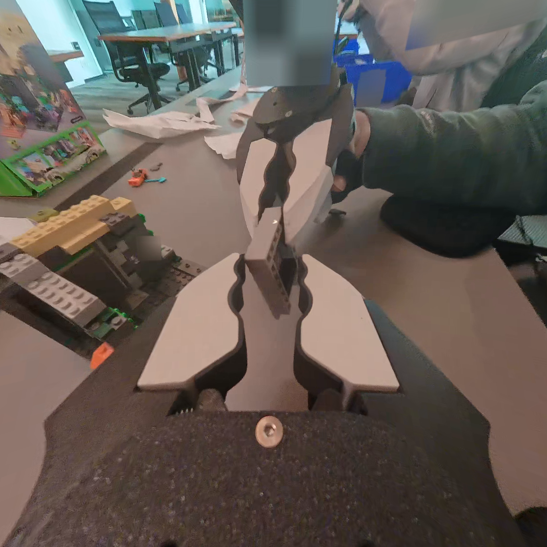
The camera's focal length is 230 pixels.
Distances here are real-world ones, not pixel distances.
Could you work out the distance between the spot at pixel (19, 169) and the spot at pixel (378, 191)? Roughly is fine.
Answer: approximately 55 cm
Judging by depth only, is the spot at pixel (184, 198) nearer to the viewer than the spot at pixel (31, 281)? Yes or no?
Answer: no
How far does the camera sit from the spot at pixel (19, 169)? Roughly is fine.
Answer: approximately 34 cm
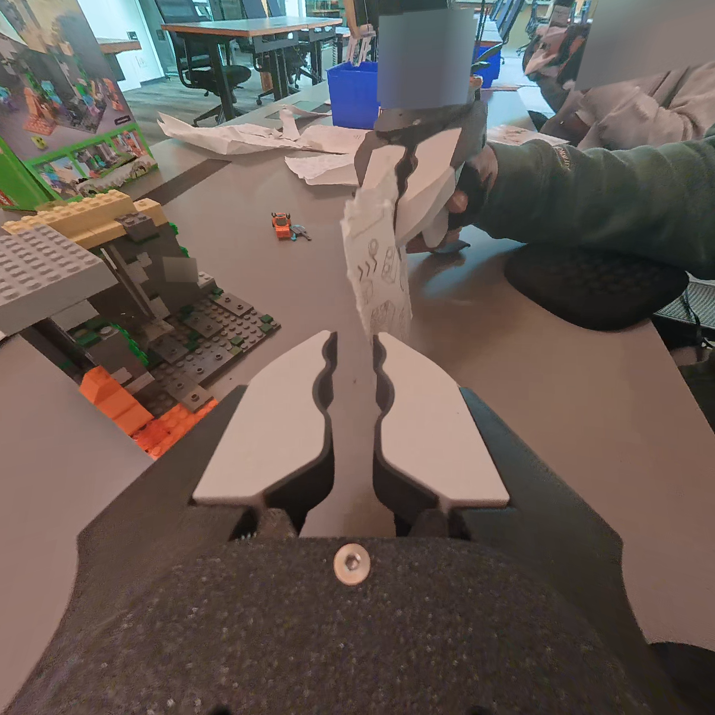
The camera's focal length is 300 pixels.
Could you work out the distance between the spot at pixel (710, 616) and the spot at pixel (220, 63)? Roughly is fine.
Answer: approximately 362 cm
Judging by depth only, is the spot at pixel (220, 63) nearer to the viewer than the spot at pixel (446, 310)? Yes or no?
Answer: no
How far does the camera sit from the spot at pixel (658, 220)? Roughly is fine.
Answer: approximately 26 cm
